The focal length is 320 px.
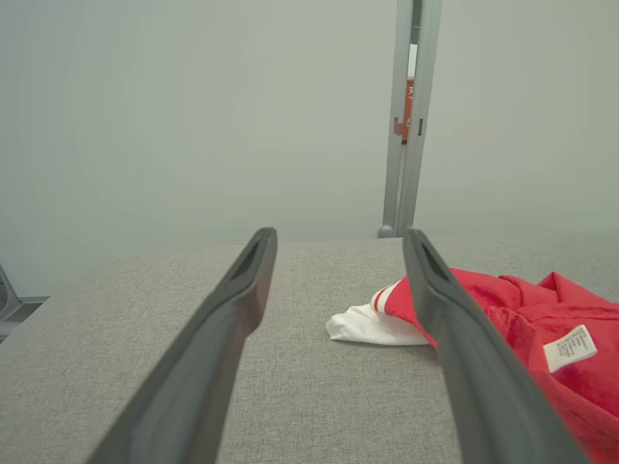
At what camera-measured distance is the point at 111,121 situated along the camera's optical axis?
652 millimetres

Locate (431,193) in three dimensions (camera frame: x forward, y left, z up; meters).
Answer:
(0.724, -0.288, 0.093)

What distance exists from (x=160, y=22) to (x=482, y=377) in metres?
0.730

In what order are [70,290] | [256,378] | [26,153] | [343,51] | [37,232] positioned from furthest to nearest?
[37,232] → [26,153] → [343,51] → [70,290] → [256,378]

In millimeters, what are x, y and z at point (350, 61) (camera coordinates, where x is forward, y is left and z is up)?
(605, -81, 340)

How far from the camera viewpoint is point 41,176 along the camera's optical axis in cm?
70.1

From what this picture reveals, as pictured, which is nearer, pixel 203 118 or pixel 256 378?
pixel 256 378

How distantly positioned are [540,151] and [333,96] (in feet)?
1.620

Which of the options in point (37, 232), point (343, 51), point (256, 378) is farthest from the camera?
point (37, 232)

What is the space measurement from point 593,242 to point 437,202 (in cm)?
33.3

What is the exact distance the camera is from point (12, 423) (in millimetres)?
240

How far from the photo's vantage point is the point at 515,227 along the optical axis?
765 millimetres

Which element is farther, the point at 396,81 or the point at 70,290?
the point at 396,81

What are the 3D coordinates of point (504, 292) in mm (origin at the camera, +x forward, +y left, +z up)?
(263, -170, -53)

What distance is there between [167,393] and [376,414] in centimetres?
21.1

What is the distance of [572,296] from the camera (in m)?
0.250

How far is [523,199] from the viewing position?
729mm

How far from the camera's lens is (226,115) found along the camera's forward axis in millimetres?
649

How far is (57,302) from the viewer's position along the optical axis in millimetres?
381

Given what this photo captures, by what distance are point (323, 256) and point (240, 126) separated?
0.384 meters

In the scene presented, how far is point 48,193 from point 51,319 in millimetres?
512

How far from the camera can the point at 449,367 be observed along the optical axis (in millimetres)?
71

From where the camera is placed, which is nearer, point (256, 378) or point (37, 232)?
point (256, 378)
